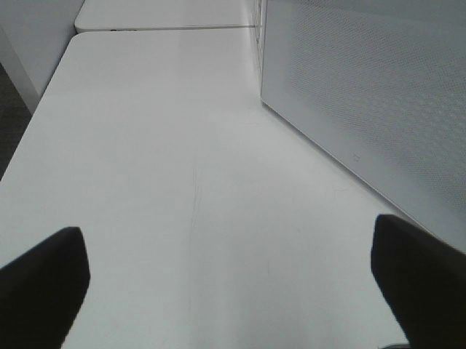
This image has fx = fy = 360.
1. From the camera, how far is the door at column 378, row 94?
14.1 inches
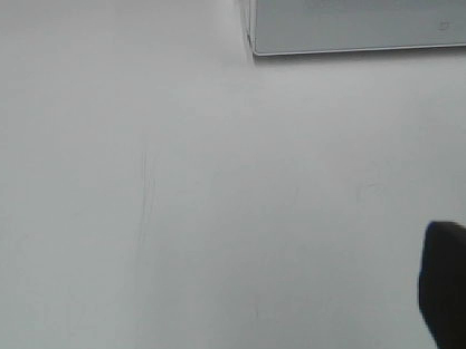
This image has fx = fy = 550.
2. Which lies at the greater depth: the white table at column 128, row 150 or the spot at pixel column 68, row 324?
The white table at column 128, row 150
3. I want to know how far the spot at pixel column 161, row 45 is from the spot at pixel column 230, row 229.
9.2 inches
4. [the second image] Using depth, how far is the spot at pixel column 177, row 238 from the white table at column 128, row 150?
4.0 inches
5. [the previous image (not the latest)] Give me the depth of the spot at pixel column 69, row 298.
4.2 inches
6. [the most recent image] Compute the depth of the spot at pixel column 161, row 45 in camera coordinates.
22.1 inches
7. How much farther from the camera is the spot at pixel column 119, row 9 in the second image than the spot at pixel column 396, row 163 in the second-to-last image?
8.5 inches
